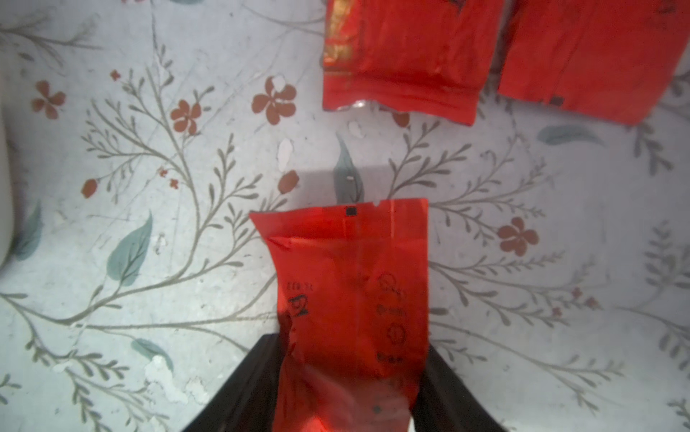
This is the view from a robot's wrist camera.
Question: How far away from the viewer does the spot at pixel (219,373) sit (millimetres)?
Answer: 103 mm

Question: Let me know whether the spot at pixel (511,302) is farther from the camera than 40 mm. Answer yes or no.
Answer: yes

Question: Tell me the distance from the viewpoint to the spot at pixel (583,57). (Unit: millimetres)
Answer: 79 mm

